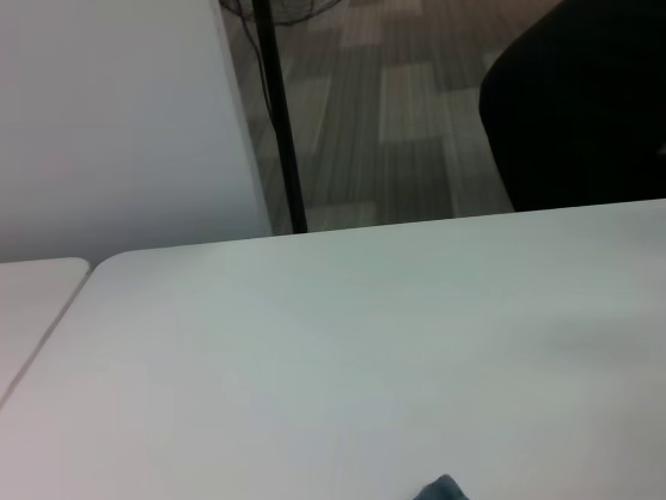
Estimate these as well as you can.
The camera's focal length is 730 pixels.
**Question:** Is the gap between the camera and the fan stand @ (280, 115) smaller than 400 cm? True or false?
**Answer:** True

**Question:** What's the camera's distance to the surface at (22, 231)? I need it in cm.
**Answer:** Around 73.0 cm

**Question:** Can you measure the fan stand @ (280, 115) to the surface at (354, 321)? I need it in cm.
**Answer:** Around 114.2 cm

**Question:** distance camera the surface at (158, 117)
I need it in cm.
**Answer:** Around 66.8 cm

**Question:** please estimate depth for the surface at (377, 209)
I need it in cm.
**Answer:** Around 199.4 cm

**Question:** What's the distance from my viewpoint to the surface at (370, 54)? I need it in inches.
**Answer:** Around 126.3 in

